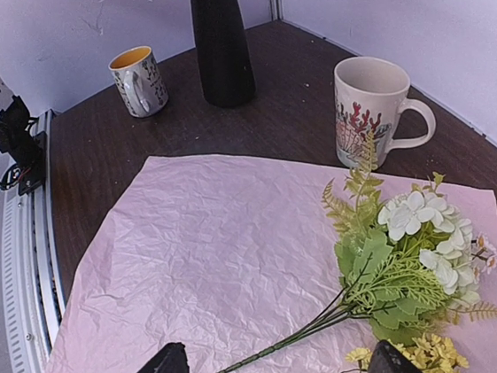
To centre the cream mug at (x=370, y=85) in the photo, should the cream mug be slid right or left, as seen from the camera?
[1] right
[2] left
Answer:
2
If the image is split into two equal columns numbered 0 and 1 from the left, which holds the cream mug, column 0 or column 1?
[1] column 1
[2] column 0
Answer:
1
